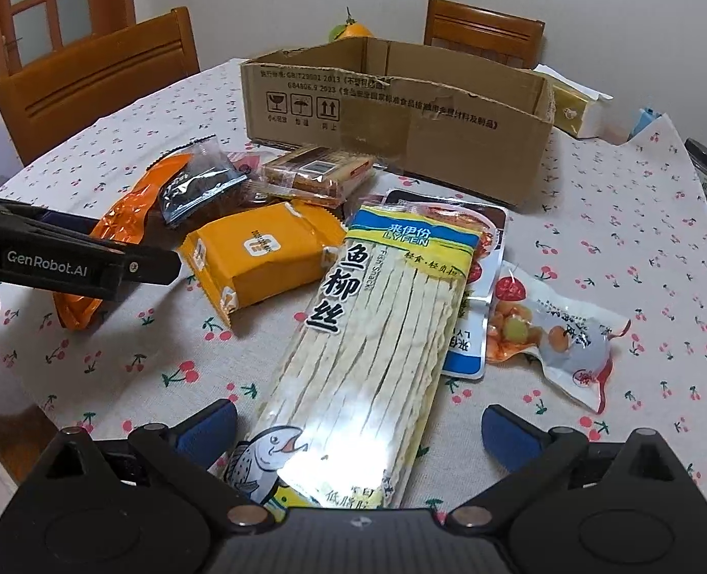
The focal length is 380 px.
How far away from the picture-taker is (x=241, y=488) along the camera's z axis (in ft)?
0.392

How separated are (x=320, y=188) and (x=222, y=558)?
210mm

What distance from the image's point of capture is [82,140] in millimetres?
375

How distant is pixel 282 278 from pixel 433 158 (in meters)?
0.156

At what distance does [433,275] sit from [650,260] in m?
0.223

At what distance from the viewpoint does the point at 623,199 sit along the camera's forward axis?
31.7cm

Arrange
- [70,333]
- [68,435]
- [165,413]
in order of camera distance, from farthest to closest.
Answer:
[70,333] > [165,413] > [68,435]

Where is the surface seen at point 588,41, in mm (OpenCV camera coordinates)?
(760, -833, 879)

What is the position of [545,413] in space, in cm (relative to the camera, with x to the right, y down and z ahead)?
(9.0, 5.8, 15.4)

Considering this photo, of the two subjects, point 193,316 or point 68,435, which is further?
point 193,316

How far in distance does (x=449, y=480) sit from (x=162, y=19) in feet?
2.575

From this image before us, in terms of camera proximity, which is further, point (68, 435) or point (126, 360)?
point (126, 360)

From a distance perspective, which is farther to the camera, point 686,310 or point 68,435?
point 686,310

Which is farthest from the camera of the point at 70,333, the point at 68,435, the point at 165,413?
the point at 70,333

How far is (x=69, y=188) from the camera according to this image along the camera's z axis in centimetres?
28.9

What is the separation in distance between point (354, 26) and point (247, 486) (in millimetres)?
662

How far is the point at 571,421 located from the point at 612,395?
3.6cm

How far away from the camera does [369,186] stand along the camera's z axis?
27.9 centimetres

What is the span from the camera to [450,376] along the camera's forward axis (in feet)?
0.549

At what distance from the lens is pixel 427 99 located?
24.0 cm

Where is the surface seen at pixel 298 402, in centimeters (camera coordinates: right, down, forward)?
(-2.2, 4.5, 14.2)

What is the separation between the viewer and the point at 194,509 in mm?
52

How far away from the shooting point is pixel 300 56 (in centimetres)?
34.4
